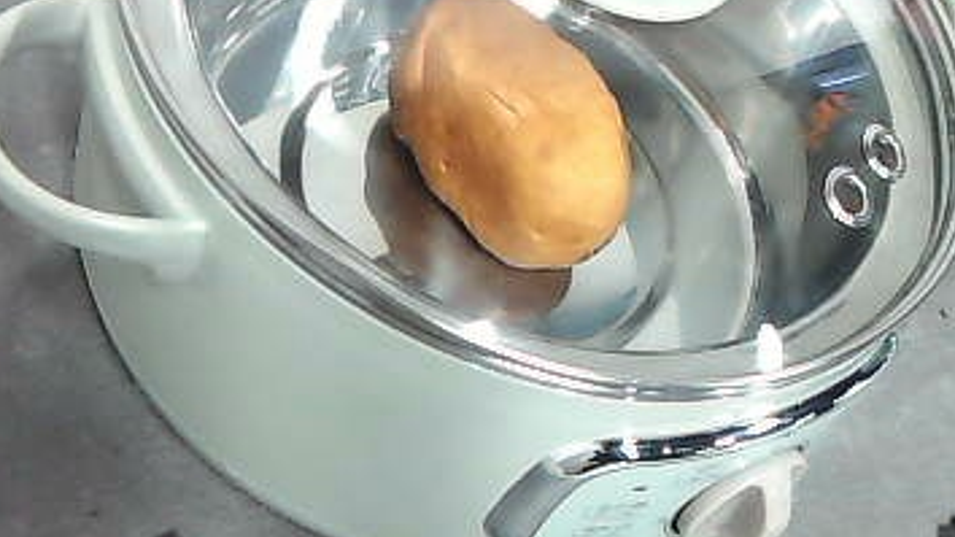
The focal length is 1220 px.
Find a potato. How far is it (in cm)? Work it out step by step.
Position in the image: (511, 128)
Endpoints: (416, 24), (610, 234)
Span in pixels = √((610 - 416)² + (234 - 24)²) = 286 px
Physical span ≈ 8.6 cm
Distance from the camera = focal length · physical span / span in pixels = 1220 · 8.6 / 286 = 36.7 cm
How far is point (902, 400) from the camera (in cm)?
48.5
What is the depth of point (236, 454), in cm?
33.2
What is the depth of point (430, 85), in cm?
36.5
